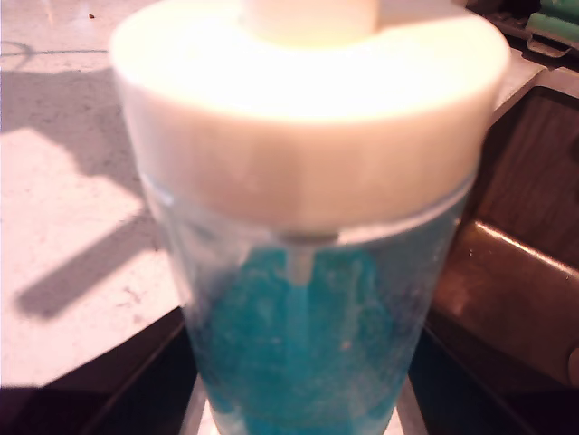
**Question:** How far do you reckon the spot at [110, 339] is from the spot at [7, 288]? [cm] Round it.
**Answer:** 5cm

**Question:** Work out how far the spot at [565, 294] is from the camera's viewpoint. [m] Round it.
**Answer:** 0.48m

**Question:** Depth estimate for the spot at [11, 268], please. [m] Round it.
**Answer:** 0.17m

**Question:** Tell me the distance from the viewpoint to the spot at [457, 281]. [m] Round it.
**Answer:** 0.50m

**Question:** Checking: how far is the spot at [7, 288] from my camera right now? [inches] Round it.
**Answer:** 6in

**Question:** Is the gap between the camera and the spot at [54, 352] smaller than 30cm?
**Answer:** Yes

